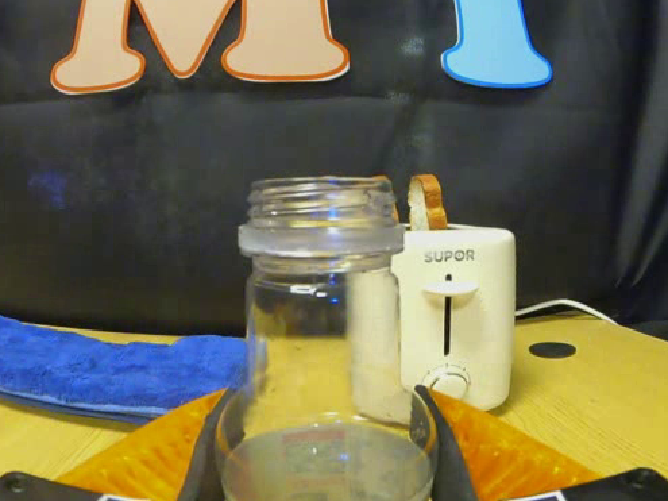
How far are the surface at [302, 476] and the surface at [100, 104] from each other in cm? Number only. -> 56.2
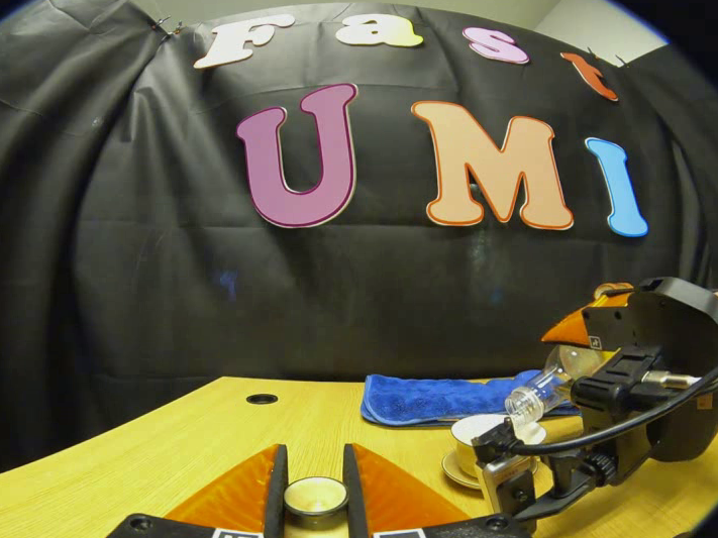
How far are the teacup lid located at [316, 535] and the surface at [38, 333] from each other in cm? Number only. -> 61.4
